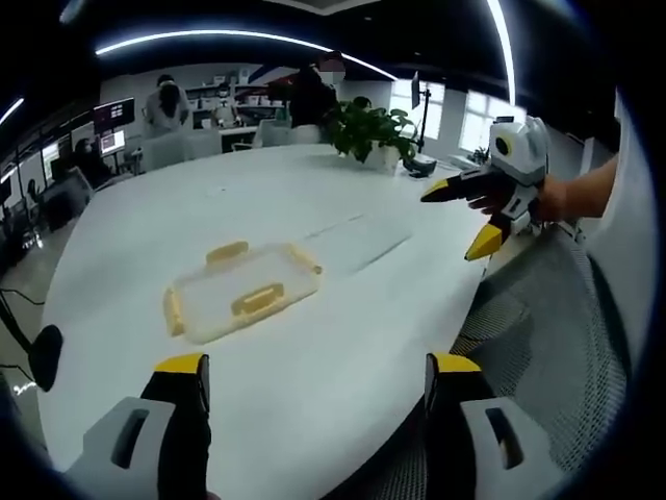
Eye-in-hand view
1. camera to the white table located at (312, 396) distance pls
Depth: 6.2 in.
2. Work out how much farther the potted plant located at (364, 130) lies from the camera than the spot at (209, 260) does.
18.4 in, approximately.
3. the depth at the spot at (366, 238)?
That's 15.0 in.
4. Answer this for the image: the spot at (373, 126) closer to the camera than the spot at (292, 297)? True or false?
False.
5. Tell me how far into the scene the spot at (474, 121) sits, measured from the camera.
It's roughly 139.6 in from the lens.
